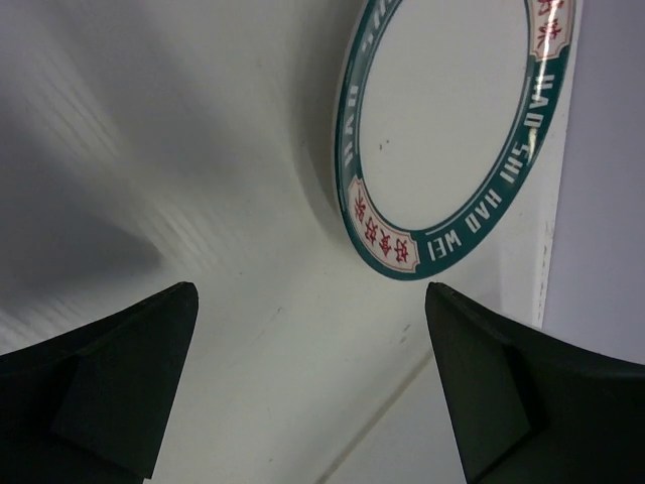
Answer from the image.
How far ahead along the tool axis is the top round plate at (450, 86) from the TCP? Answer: 118 millimetres.
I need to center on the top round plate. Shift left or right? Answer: Right.
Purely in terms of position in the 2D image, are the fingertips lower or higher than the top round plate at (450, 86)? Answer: Lower.
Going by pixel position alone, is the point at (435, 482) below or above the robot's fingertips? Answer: Below.
